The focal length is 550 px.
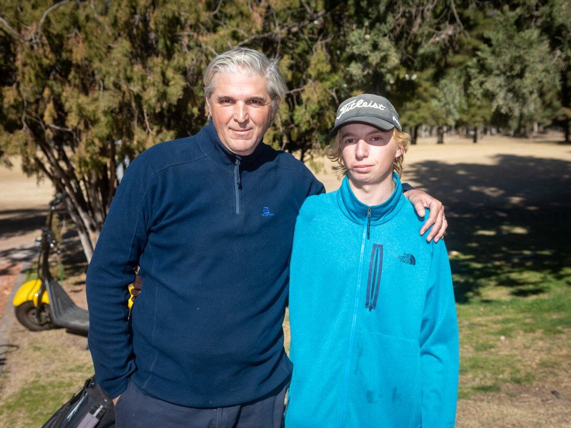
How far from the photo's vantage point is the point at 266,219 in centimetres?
226

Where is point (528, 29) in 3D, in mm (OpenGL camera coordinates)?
(3311, 2507, -7527)

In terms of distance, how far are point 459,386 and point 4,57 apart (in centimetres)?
645

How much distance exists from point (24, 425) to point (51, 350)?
1.81 metres

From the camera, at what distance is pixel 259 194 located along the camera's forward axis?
2.28m

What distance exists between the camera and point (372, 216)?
2.24 metres

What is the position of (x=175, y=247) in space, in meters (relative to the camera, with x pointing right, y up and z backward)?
(-0.43, -0.13, -2.16)

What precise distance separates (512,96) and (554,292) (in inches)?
114

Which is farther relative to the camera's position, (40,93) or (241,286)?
(40,93)

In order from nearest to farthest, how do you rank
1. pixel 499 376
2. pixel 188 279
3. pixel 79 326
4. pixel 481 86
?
pixel 188 279
pixel 499 376
pixel 79 326
pixel 481 86

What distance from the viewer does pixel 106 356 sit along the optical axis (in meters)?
2.20

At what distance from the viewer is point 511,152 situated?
44.9 meters

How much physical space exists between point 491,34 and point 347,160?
6.07 m

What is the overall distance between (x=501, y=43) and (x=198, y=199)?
658 cm

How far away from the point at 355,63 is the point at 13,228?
1195 centimetres

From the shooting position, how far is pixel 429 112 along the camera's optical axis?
55706 mm

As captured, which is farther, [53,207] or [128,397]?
[53,207]

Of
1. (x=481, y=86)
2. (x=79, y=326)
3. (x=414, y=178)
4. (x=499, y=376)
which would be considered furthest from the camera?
(x=414, y=178)

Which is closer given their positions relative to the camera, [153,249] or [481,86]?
[153,249]

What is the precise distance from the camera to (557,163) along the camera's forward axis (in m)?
33.7

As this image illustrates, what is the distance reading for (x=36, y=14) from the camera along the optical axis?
632cm

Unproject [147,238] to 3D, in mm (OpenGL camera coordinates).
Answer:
(-552, -99, -2207)

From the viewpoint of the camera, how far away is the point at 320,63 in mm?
7416
